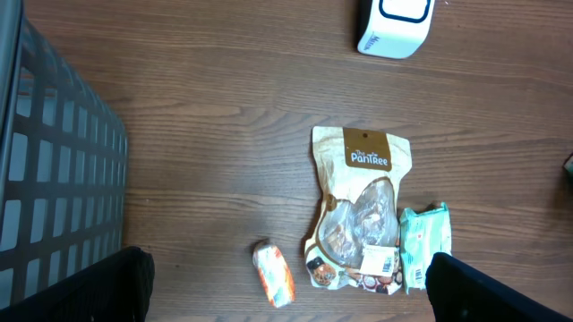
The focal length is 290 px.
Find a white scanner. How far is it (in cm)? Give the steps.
Location: (395, 19)
Opposite edges: (359, 29), (429, 29)
Apparent span = 429 - 359 = 70 px
Real span: about 9.6 cm
Distance from the camera = focal length * real span / apparent span = 290 * 9.6 / 70 = 39.8 cm
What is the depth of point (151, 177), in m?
0.388
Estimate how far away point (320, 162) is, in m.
0.405
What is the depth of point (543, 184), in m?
0.479
